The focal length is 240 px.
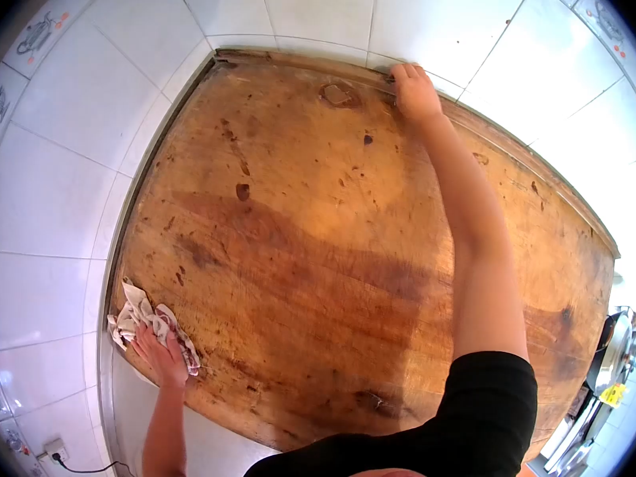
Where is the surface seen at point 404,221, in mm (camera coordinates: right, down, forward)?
(148, -29, 398)

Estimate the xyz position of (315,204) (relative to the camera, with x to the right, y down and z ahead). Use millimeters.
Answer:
(-4, -58, 408)

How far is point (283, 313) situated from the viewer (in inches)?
15.36

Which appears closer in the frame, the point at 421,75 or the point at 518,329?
the point at 518,329

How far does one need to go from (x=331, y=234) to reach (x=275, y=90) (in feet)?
1.075

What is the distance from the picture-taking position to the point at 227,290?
39.6cm

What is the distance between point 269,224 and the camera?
1.344 feet

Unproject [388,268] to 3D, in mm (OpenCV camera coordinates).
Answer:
(116, 50, 391)

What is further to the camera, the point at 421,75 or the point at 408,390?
the point at 408,390

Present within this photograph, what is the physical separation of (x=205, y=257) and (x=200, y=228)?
55 mm

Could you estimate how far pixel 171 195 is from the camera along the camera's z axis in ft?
1.386

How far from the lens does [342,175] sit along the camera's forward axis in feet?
1.345

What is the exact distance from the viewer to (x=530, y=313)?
0.363 meters

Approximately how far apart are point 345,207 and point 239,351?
1.026 ft

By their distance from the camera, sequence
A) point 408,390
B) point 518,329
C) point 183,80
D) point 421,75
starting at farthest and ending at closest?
1. point 183,80
2. point 408,390
3. point 421,75
4. point 518,329

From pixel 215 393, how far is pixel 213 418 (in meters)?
0.076

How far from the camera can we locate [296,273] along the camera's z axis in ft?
1.302

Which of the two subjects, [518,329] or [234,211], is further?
[234,211]

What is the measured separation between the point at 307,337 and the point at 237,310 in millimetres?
128

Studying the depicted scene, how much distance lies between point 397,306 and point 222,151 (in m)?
0.428

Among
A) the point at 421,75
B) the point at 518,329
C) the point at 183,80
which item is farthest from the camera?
the point at 183,80

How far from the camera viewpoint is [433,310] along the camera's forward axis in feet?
1.244

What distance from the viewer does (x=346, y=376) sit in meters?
0.374
